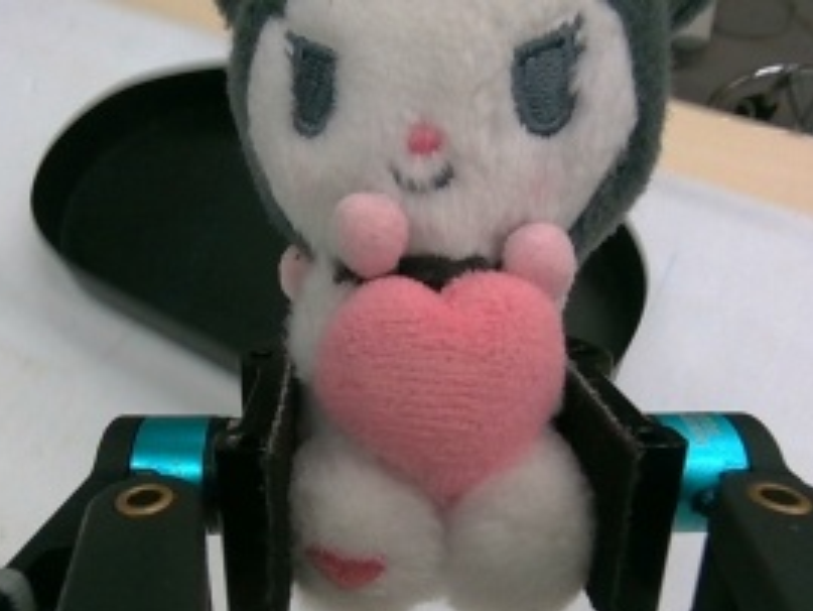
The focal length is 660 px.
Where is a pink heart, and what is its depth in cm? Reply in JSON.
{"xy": [436, 382], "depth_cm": 7.4}
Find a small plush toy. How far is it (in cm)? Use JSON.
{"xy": [451, 119], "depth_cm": 7.4}
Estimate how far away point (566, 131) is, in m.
0.07
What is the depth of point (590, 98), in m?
0.07
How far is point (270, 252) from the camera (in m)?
0.32
